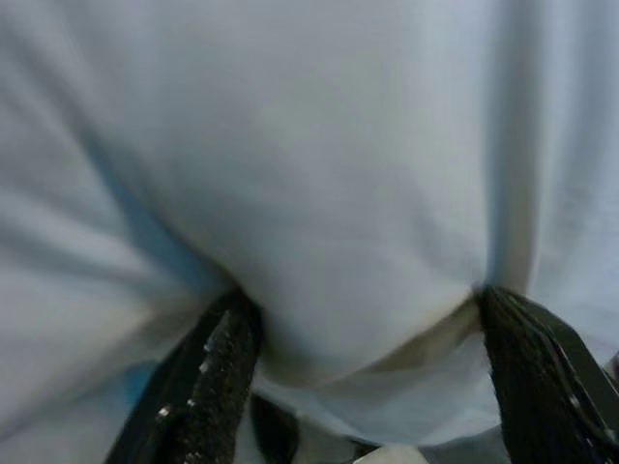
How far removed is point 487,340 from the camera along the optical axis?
0.095 metres

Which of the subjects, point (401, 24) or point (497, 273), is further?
point (497, 273)

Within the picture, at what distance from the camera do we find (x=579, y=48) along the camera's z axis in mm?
78

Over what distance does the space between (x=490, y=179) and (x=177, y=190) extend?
0.219 ft

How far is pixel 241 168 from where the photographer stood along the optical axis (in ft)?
0.230

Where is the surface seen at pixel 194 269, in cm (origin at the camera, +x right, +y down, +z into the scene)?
(-2.8, 0.8, 9.1)

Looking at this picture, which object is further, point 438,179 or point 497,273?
point 497,273

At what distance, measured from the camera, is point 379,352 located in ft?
0.317

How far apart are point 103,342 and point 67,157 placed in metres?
0.048

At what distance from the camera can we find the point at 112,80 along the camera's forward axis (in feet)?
0.221

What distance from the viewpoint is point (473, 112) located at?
0.080 meters

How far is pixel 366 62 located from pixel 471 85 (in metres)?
0.024

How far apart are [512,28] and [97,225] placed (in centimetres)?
9.3

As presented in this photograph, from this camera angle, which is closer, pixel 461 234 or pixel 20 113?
pixel 20 113

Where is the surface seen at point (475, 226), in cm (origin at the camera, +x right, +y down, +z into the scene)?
(3.7, -0.2, 9.1)

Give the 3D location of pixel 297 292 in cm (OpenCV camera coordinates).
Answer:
(-0.3, 1.3, 8.5)

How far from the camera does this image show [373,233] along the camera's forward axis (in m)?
0.079

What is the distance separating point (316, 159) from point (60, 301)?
0.072 meters

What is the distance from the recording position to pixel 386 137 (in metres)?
0.071

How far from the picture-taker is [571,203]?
95mm

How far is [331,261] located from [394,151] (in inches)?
0.98
